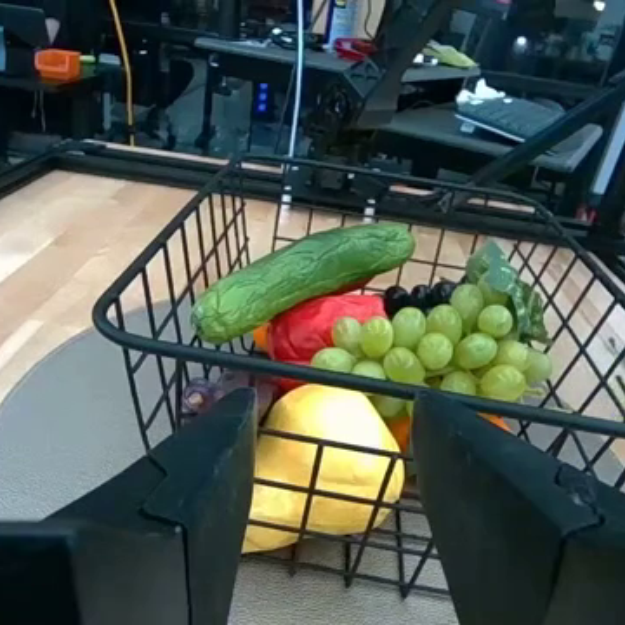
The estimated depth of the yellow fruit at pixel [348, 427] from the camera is 25.6 centimeters.
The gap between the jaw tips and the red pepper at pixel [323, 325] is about 22.6 centimeters.
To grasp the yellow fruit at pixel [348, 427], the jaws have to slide right.
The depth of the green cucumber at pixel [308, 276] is 32.8 centimeters.
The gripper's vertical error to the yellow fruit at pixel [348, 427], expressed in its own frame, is 7.9 centimeters down.
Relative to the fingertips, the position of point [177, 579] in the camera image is lower.
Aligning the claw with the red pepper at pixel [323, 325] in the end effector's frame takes 1.1 centimeters right and 6.3 centimeters down.
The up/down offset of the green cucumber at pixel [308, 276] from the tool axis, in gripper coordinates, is 3.4 centimeters down.
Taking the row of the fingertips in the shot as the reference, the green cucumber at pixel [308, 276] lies above it.
